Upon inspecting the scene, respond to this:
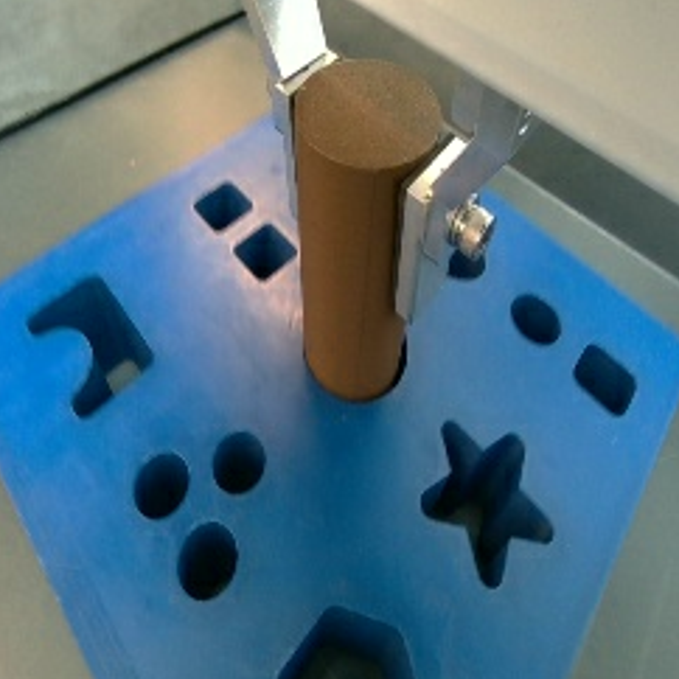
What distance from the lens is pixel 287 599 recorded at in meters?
0.14

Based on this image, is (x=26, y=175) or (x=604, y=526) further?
(x=26, y=175)

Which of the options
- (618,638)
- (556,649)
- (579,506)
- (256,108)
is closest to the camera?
(556,649)

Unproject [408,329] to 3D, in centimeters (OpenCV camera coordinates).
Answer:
(2.9, -0.3, 18.6)

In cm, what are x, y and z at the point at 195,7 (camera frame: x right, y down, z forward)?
(-13.6, -23.4, 40.5)

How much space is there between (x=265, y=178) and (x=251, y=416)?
10.7 centimetres

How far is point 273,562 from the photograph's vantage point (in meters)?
0.14

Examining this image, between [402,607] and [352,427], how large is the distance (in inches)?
1.93

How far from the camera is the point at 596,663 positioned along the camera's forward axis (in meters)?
0.17

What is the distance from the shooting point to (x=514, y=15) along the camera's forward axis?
7.2cm

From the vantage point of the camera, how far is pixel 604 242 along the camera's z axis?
294mm

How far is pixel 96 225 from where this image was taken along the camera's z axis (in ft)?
0.67

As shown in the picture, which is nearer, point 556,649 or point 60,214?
point 556,649

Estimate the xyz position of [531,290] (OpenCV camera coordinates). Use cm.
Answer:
(8.9, -1.7, 20.2)

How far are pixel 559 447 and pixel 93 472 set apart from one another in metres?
0.17

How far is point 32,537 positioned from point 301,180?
4.70 inches

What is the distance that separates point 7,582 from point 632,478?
0.25 meters

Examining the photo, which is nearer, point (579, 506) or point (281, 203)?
point (579, 506)

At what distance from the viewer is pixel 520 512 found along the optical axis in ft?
0.52

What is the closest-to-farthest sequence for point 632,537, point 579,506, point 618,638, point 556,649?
point 556,649
point 579,506
point 618,638
point 632,537

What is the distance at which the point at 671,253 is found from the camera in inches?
10.94

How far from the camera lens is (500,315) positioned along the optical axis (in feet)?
0.64

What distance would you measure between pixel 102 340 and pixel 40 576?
0.260 ft
